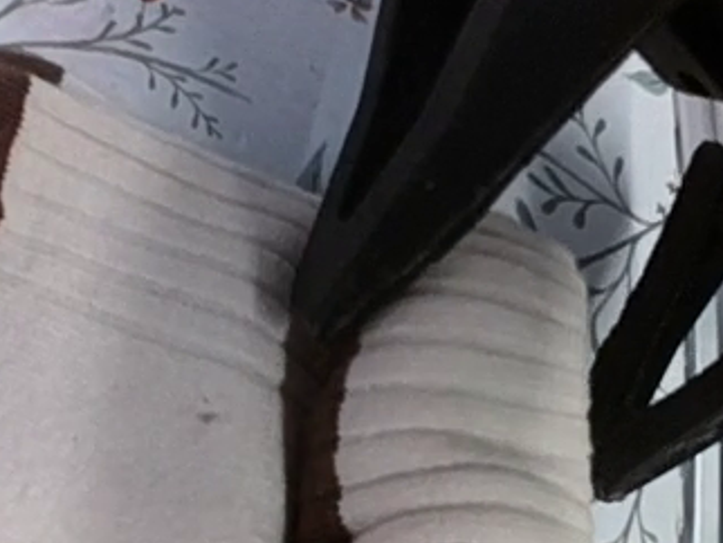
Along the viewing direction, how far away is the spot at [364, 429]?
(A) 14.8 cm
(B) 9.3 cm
B
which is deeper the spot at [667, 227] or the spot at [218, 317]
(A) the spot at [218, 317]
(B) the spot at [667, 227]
B
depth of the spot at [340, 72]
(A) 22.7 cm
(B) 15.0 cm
B
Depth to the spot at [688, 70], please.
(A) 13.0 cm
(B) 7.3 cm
A
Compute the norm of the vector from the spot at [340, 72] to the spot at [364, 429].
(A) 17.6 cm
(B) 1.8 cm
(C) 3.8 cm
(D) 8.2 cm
D
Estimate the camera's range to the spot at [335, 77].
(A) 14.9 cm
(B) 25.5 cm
A
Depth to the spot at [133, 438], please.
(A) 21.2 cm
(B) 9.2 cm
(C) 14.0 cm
B
